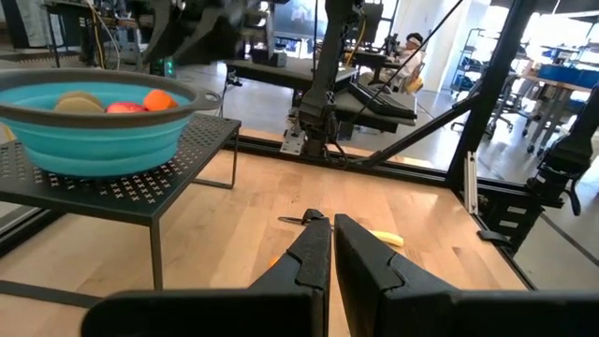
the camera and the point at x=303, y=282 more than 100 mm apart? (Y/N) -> N
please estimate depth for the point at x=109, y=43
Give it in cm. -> 404.6 cm
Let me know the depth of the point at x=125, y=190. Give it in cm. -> 29.3 cm
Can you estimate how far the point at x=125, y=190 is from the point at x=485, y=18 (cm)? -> 506.0 cm
